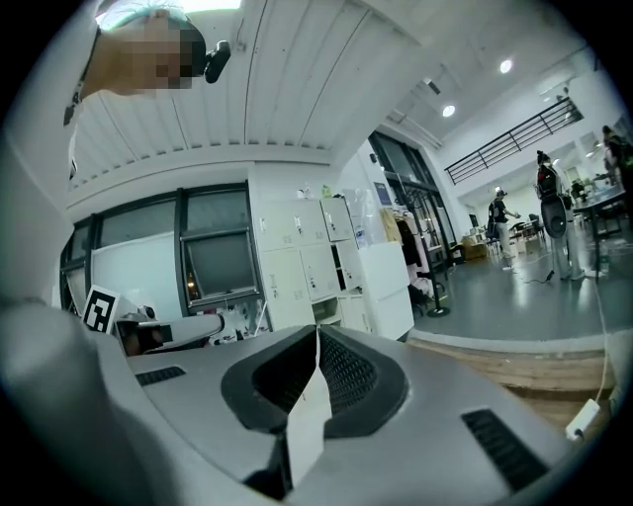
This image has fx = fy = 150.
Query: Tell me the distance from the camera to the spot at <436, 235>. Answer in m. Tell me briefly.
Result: Approximately 3.46 metres.
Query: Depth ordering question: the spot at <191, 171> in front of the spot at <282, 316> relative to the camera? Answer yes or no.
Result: No.
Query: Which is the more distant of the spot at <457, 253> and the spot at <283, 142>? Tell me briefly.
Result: The spot at <457, 253> is the more distant one.
